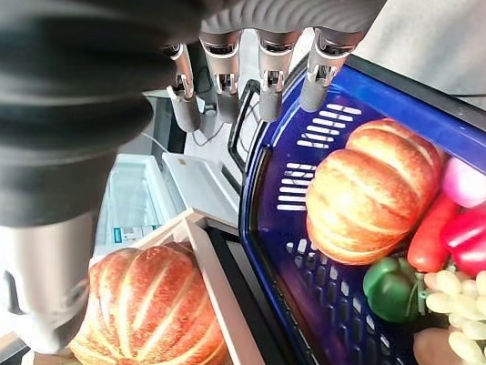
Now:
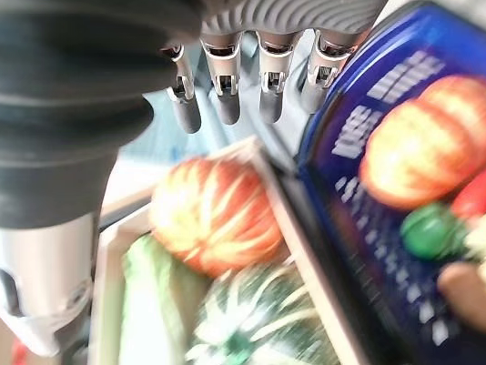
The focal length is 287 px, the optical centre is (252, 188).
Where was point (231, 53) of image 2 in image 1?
on the gripper
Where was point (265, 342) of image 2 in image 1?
out of view
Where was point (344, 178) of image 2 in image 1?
[296, 237]
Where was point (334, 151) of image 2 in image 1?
[279, 210]
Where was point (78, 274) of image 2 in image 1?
on the gripper
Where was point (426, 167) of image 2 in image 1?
[368, 221]
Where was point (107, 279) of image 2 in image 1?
out of view
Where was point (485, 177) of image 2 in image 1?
[433, 220]
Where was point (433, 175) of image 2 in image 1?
[378, 227]
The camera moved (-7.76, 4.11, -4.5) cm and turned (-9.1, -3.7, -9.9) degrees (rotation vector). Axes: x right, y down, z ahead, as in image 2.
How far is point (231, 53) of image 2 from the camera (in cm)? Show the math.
Same point in image 1: it moves with the camera, so can't triangulate
Depth by eye ≈ 13.0 cm
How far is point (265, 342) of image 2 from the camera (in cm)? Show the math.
Same point in image 1: out of view, so can't triangulate
Depth by eye ≈ 34.9 cm
